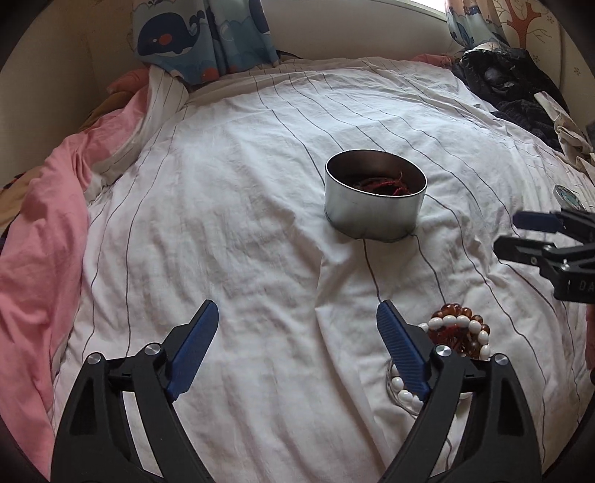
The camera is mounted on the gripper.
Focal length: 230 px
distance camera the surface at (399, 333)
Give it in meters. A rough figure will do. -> 0.08 m
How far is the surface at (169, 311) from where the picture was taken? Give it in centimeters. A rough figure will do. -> 16 cm
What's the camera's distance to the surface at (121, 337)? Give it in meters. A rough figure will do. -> 0.14 m
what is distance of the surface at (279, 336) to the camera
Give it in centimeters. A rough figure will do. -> 14 cm
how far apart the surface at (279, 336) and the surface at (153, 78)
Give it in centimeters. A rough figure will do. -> 73 cm
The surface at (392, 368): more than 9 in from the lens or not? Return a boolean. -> false
